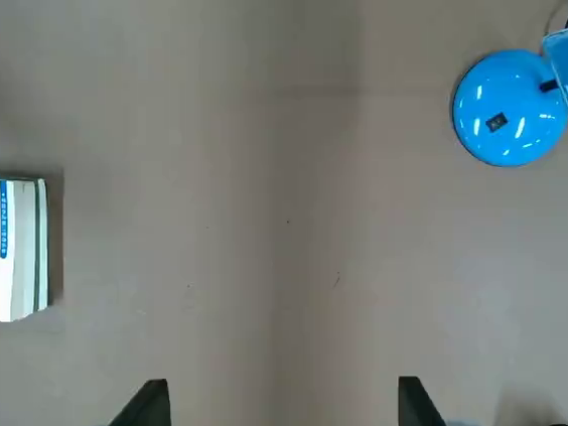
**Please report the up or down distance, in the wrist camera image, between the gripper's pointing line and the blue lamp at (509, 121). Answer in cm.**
up 16.4

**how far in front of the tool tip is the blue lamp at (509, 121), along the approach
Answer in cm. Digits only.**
33.0

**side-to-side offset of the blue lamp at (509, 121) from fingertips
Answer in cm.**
right 24.7

